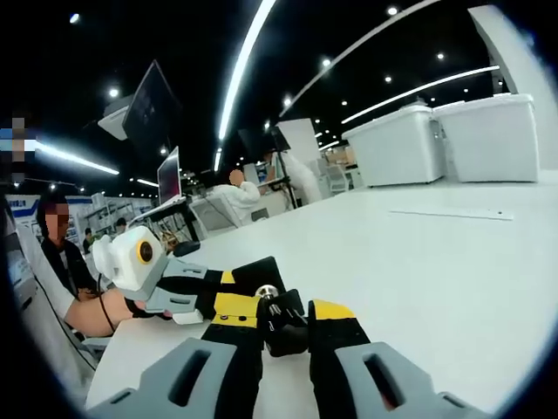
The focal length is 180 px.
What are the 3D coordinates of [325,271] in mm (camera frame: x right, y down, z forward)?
(48, 79, 230)

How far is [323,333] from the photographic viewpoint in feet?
0.229

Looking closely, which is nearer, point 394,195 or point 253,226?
point 394,195

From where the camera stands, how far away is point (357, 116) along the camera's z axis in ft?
15.645

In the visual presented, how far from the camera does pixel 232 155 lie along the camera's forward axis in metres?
4.991

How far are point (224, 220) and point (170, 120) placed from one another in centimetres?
93.0

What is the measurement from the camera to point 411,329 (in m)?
0.094

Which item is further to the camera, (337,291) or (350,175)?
(350,175)

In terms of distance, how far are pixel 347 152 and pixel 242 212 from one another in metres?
3.420

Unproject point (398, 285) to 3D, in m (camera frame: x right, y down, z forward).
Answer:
(0.110, 0.076, 0.150)

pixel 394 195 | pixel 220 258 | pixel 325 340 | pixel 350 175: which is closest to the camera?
pixel 325 340

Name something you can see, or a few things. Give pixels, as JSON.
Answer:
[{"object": "knob", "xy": [283, 316]}, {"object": "thin strip", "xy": [449, 214]}]

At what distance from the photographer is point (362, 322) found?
0.408 ft

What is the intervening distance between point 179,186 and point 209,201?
67.5 centimetres

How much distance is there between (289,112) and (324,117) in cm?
114.5

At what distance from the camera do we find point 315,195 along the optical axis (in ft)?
7.182

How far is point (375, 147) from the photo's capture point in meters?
0.669

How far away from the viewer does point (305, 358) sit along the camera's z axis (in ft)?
0.342
